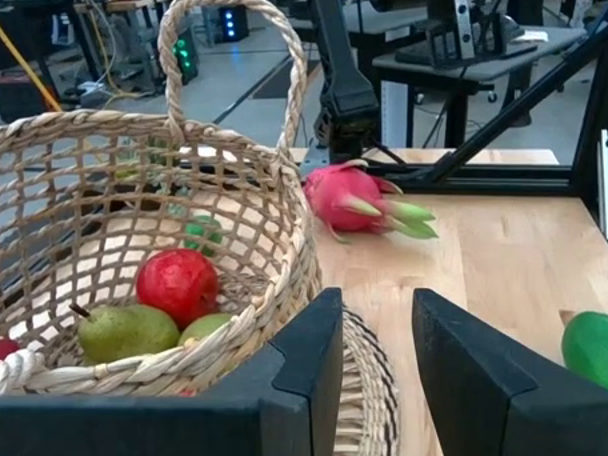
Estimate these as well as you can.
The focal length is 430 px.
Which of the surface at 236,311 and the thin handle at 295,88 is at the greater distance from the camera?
The surface at 236,311.
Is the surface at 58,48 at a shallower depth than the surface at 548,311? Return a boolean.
False
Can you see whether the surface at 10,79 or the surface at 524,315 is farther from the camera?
The surface at 10,79.
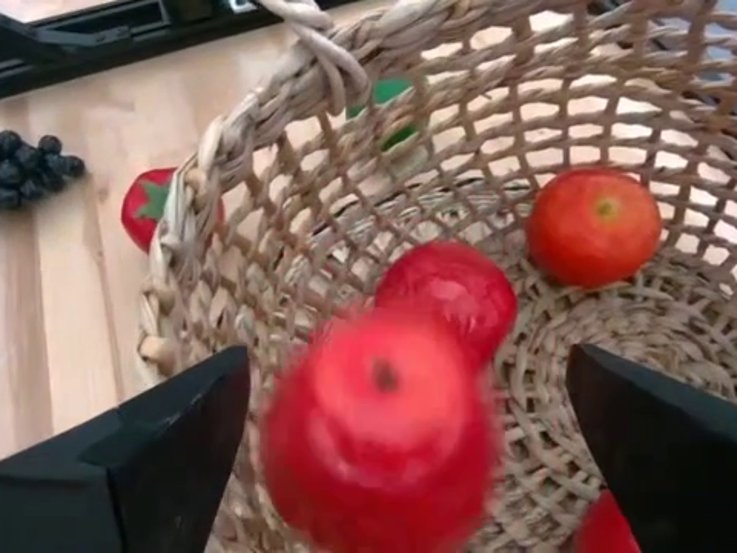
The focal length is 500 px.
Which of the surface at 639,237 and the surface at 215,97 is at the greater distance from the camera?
The surface at 215,97.
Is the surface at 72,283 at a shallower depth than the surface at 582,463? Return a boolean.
False
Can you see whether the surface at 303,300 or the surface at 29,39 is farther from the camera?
The surface at 29,39.
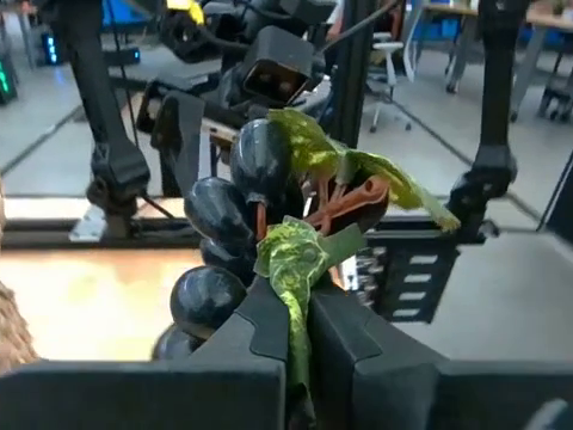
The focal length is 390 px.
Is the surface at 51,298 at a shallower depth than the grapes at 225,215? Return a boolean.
False
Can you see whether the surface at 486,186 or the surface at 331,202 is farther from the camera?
The surface at 486,186.
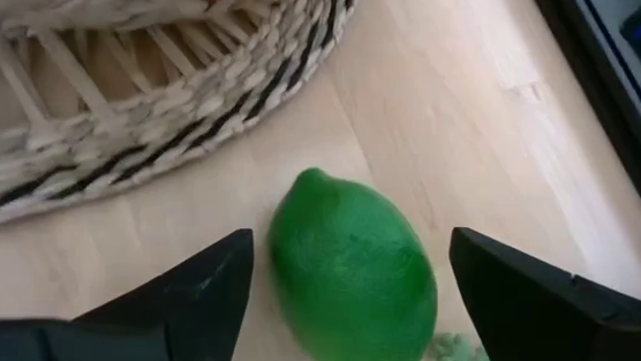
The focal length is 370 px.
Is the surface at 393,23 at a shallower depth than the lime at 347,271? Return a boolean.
False
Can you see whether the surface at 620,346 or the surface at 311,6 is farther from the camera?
The surface at 311,6.
